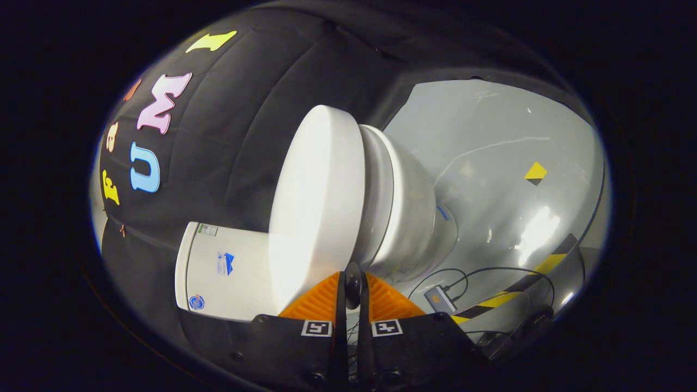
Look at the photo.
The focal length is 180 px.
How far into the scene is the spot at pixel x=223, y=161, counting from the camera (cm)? Approximately 67.6cm
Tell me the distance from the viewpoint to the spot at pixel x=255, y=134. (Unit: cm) Approximately 69.3cm
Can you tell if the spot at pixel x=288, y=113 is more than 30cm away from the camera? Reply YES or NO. YES
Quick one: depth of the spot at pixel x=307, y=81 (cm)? Approximately 64.1cm
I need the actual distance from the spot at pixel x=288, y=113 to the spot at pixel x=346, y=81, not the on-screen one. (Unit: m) Approximately 0.371m
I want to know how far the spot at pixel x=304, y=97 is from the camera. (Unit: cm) Approximately 69.6cm
